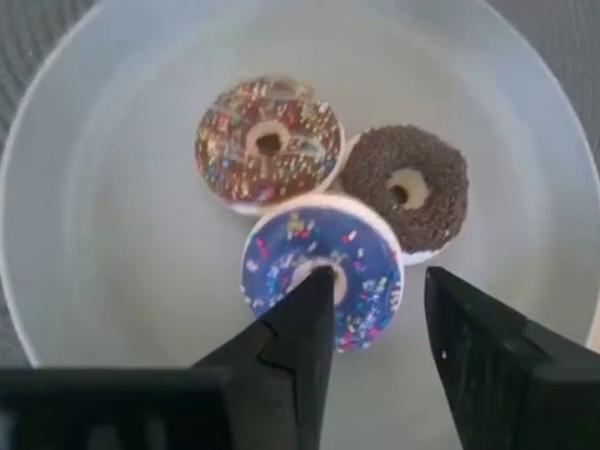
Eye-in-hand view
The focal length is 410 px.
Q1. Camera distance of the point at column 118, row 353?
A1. 12.4 cm.

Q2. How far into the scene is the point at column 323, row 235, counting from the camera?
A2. 11.2 cm.

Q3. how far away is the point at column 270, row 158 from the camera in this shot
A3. 12.8 cm.

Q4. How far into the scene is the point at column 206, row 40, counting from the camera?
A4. 15.8 cm.

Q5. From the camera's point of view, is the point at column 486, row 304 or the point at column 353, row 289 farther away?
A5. The point at column 353, row 289.

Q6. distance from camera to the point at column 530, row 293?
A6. 14.4 cm.

